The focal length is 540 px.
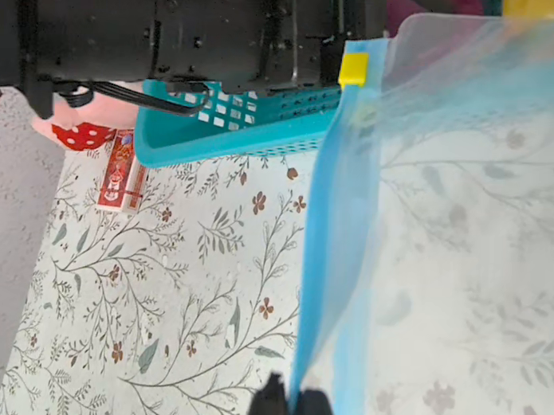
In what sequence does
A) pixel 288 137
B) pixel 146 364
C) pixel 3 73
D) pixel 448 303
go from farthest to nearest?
1. pixel 146 364
2. pixel 448 303
3. pixel 288 137
4. pixel 3 73

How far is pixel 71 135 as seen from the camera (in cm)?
59.3

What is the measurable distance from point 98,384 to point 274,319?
0.758 ft

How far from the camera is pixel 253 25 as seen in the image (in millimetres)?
237

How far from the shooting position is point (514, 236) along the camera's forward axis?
11.68 inches

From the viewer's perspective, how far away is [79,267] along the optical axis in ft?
2.050

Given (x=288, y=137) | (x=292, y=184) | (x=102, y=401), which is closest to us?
(x=288, y=137)

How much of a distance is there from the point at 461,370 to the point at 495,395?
20 mm

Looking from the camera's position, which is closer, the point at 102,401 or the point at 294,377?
the point at 294,377

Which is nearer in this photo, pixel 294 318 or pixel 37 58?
pixel 37 58

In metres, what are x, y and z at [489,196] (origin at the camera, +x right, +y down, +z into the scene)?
(0.123, -0.008, 0.310)

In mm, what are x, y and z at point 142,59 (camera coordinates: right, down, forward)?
(-58, -60, 225)

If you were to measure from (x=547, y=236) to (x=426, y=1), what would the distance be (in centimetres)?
13.3

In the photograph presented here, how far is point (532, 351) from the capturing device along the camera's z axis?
0.923 ft

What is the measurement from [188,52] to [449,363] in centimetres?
21.2

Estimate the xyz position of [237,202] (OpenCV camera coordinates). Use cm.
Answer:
(-3.4, -0.7, 46.4)

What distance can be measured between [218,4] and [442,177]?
0.583 feet

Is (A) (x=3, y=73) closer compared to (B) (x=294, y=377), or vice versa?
(B) (x=294, y=377)

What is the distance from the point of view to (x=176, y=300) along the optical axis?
0.490m

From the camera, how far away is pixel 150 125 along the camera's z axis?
1.268 feet

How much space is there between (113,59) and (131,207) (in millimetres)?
373

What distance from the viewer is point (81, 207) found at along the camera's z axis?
0.657 metres

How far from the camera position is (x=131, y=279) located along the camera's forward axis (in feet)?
1.792
